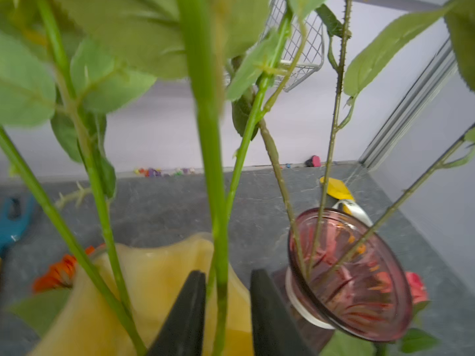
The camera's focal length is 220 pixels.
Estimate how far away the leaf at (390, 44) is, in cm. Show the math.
Physical size ≈ 1.9 cm
Endpoints: (379, 33), (397, 52)
Size in the image = √((397 − 379)² + (52 − 33)²) = 26 px
Depth = focal length × physical size ÷ size in the image = 220 × 1.9 ÷ 26 = 16.1 cm
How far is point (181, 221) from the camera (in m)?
0.418
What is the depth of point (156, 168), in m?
0.510
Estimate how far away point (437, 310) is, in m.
0.383
